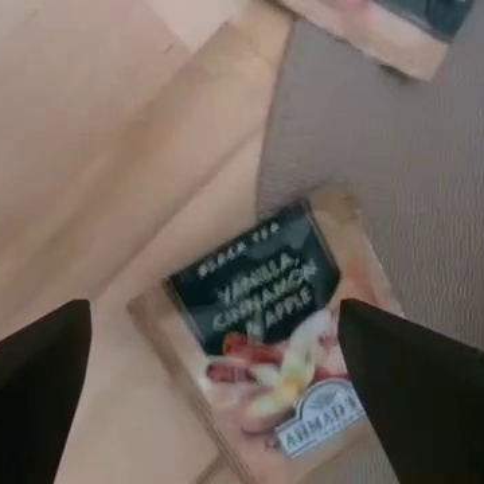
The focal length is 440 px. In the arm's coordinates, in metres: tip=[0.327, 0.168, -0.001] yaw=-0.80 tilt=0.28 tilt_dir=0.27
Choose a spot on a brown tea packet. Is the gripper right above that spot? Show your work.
Brown tea packet: at (235, 320)
Going straight down, the gripper lands at: (212, 314)
Error right in the picture: about 0.006 m
Error up in the picture: about -0.002 m
Picture right, in the arm's axes = (cos(yaw), sin(yaw)) = (cos(-0.80), sin(-0.80)) = (0.697, -0.717)
Picture up, in the arm's axes = (-sin(yaw), cos(yaw)) = (0.717, 0.697)
Move = error right * picture right + error up * picture up = 0.006 * (0.697, -0.717) + (-0.002) * (0.717, 0.697) = (0.003, -0.006) m
Target = tip + move = (0.327, 0.168) + (0.003, -0.006) = (0.330, 0.162) m
Length of the move = sqrt(0.003^2 + (-0.006)^2) = 0.007 m
Lined up (within 0.02 m)? 0.007 < 0.02, so yes
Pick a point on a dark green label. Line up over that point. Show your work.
Dark green label: at (260, 283)
Going straight down, the gripper lands at: (212, 314)
Error right in the picture: about 0.013 m
Error up in the picture: about 0.009 m
Picture right, in the arm's axes = (cos(yaw), sin(yaw)) = (cos(-0.80), sin(-0.80)) = (0.697, -0.717)
Picture up, in the arm's axes = (-sin(yaw), cos(yaw)) = (0.717, 0.697)
Move = error right * picture right + error up * picture up = 0.013 * (0.697, -0.717) + 0.009 * (0.717, 0.697) = (0.016, -0.003) m
Target = tip + move = (0.327, 0.168) + (0.016, -0.003) = (0.343, 0.165) m
Length of the move = sqrt(0.016^2 + (-0.003)^2) = 0.016 m
Already lined up (within 0.02 m)? 0.016 < 0.02, so yes
